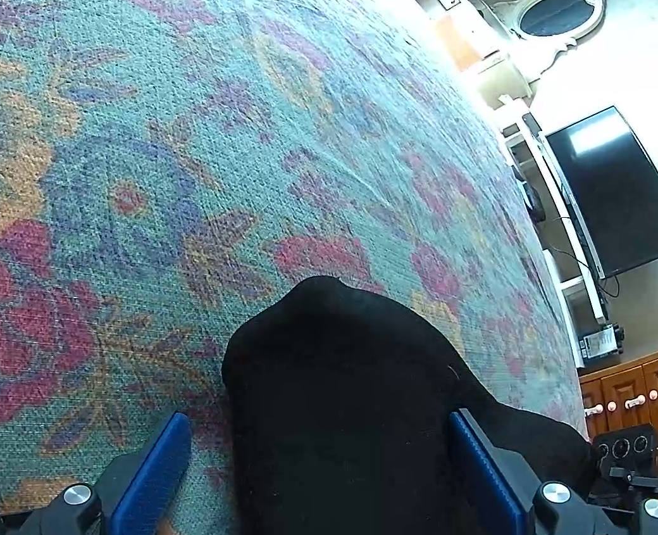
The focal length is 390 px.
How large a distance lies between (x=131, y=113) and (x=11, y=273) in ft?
0.308

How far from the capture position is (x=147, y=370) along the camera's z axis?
4.46 inches

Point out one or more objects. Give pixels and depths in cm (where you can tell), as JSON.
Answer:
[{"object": "dark flat television", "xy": [619, 193], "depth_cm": 145.8}, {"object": "oval white-framed mirror", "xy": [558, 12]}, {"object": "black folded pants", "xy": [347, 459], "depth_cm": 10.7}]

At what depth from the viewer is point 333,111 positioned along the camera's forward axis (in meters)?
0.293

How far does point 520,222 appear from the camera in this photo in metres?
0.744

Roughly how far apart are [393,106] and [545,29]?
262.8cm

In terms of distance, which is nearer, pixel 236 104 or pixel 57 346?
pixel 57 346

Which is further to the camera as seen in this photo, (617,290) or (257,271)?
(617,290)

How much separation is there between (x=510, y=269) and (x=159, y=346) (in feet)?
1.668

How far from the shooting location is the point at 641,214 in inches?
53.41

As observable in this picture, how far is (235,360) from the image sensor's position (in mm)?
128

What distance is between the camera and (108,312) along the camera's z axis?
0.364 ft

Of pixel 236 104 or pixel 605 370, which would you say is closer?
pixel 236 104

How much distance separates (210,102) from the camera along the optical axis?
0.191m

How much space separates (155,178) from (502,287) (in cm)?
41.6

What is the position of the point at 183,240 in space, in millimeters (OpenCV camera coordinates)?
(-57, -12, 146)

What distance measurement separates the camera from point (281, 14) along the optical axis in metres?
0.314

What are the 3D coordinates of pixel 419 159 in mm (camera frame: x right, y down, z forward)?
(96, -115, 393)
